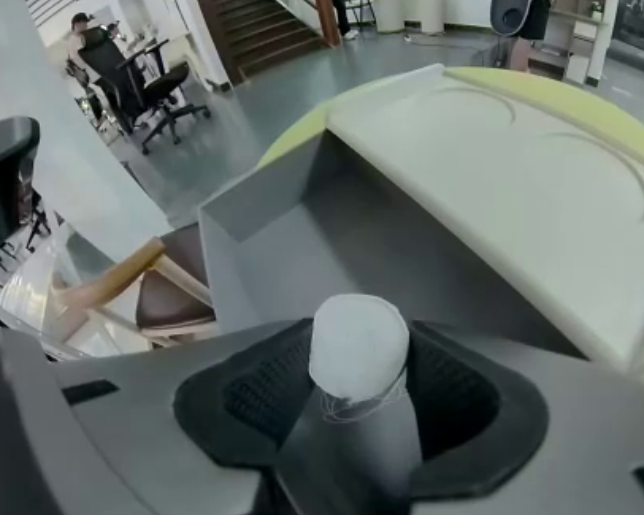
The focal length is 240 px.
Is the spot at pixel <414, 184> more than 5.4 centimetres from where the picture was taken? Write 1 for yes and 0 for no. 1
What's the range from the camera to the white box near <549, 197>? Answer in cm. 8.6 centimetres
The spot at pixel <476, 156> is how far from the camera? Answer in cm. 11.2 centimetres
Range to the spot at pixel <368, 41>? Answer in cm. 209.6 centimetres
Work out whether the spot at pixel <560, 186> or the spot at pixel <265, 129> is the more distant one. the spot at pixel <265, 129>
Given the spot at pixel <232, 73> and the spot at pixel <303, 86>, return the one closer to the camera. the spot at pixel <303, 86>
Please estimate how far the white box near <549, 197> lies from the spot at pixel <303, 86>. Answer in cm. 208.1 centimetres
